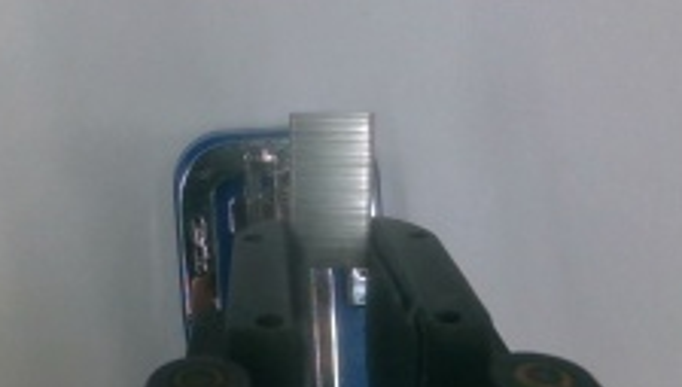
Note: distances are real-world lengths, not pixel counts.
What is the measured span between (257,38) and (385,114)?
4.3 centimetres

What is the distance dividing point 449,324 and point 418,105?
12.7 centimetres

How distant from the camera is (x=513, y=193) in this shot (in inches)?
7.83

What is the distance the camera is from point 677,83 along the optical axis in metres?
0.204

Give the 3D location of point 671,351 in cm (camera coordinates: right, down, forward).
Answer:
(9.7, 4.7, 20.4)

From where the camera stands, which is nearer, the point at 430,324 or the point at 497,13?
the point at 430,324

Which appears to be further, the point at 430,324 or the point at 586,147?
the point at 586,147

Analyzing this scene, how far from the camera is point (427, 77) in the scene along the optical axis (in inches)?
7.73

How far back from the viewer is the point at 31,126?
0.184 metres

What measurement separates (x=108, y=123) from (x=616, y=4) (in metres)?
0.150

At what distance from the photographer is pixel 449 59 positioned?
197 mm

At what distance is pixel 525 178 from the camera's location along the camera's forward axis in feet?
0.654

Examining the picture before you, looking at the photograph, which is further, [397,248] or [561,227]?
[561,227]

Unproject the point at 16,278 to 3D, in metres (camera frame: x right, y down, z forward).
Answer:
(-0.094, 0.025, 0.183)

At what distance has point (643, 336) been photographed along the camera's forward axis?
0.666 ft

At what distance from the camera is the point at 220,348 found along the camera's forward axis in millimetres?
75

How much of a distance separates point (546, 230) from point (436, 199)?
0.033 metres

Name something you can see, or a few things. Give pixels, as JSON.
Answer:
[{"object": "grey ribbed staple strip", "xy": [333, 175]}]
